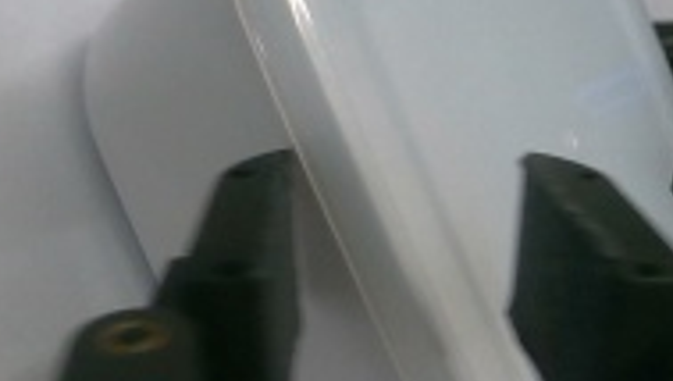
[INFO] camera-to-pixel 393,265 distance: 10 cm.
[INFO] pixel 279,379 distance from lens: 8 cm.
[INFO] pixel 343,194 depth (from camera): 11 cm.
